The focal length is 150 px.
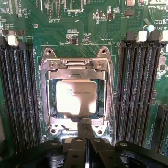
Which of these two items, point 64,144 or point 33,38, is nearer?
point 64,144

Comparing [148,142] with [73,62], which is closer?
[73,62]

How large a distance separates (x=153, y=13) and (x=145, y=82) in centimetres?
6.6

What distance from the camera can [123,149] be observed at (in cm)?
9.8

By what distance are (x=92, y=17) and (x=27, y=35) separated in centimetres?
6.4

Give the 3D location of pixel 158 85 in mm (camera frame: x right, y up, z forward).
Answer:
(78, -1, 163)

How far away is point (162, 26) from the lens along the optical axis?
14.5 cm

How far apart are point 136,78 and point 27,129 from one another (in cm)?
13.7

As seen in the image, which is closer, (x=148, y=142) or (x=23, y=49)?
(x=23, y=49)

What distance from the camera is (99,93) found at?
159 mm

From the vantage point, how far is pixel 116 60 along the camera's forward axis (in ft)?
0.503

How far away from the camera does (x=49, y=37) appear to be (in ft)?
0.477

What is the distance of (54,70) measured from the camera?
0.495 feet

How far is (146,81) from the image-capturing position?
0.526ft

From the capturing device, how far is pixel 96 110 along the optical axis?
6.41 inches

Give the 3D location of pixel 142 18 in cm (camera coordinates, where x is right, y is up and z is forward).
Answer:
(5.4, 6.1, 14.3)

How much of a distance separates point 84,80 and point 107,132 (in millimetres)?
72
